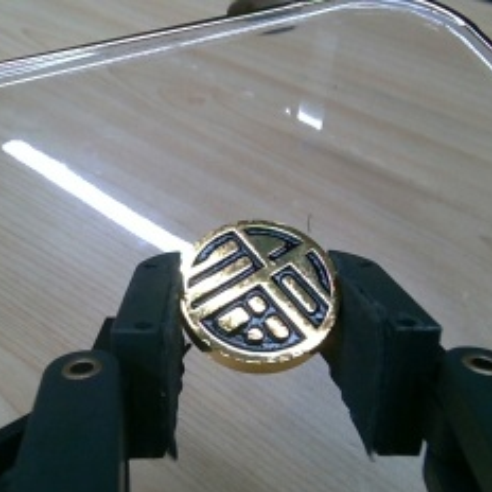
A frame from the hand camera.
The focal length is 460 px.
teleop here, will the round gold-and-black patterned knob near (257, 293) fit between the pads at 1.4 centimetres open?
no

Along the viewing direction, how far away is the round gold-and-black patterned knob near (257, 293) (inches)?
Somewhere near 3.6 inches.

